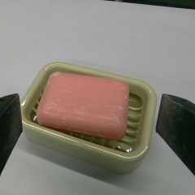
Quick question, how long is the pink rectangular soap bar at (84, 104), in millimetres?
about 74 mm
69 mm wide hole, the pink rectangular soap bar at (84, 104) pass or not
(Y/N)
Y
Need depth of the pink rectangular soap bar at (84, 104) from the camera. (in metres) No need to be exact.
about 0.15 m
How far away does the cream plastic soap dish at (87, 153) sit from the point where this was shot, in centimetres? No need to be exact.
about 15 cm
